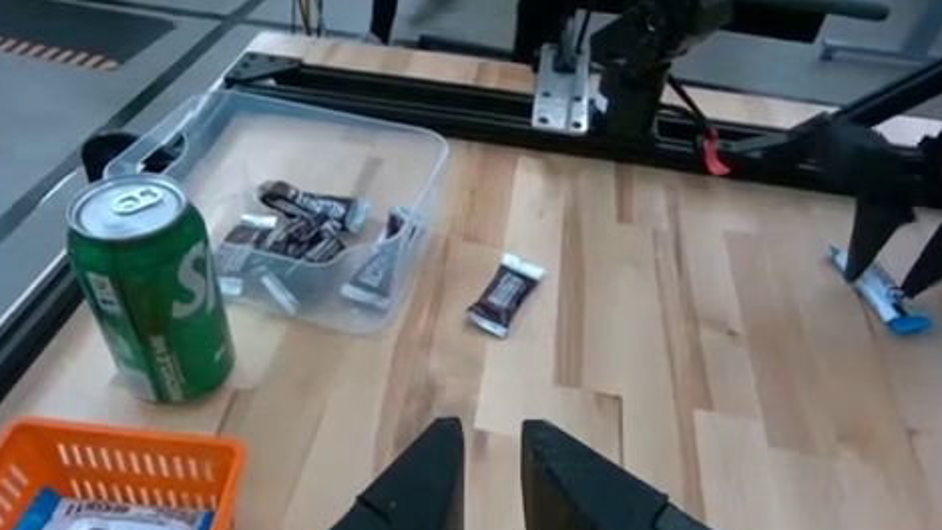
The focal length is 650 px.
Along the approach axis only, how far from the fingertips to the orange basket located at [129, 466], in cm?
17.0
The orange basket is the target. How far do I shift sideways and vertically to align, in cm?
15.6 to the left and 10.9 down
